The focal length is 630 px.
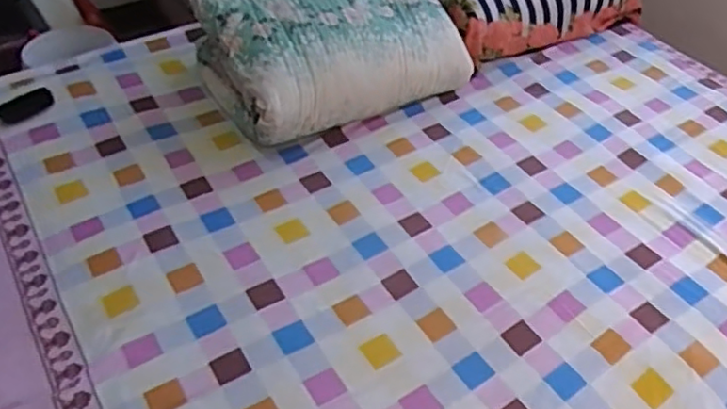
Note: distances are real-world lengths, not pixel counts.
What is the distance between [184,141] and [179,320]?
0.421m

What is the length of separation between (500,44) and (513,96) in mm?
140

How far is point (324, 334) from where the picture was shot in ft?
3.509

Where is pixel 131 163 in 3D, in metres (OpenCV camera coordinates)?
(-0.455, -0.084, 1.327)

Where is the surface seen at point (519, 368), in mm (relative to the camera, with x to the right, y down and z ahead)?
(255, 265, 1020)

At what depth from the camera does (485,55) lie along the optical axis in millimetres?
1510

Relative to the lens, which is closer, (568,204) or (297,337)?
(297,337)

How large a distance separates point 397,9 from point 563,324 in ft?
2.542

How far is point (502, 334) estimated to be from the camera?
106.1 cm

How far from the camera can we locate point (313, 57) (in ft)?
4.246

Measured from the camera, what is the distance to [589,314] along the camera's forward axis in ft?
3.510

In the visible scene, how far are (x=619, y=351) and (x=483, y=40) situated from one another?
0.797 meters

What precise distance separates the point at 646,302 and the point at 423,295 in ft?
1.306

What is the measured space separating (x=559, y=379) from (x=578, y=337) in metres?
0.084

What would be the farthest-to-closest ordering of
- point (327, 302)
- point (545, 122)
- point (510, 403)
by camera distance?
1. point (545, 122)
2. point (327, 302)
3. point (510, 403)

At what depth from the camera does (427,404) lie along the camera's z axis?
99.2 cm

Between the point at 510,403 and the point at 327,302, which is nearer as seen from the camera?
the point at 510,403

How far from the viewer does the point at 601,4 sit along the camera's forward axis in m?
1.633

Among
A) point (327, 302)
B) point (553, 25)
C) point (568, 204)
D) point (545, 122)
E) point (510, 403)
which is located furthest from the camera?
point (553, 25)

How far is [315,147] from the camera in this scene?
1.366 metres

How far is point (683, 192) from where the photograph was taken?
1.265 m

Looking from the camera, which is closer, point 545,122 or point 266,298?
point 266,298

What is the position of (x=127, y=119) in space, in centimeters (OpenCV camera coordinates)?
(-48.6, -18.0, 138.8)
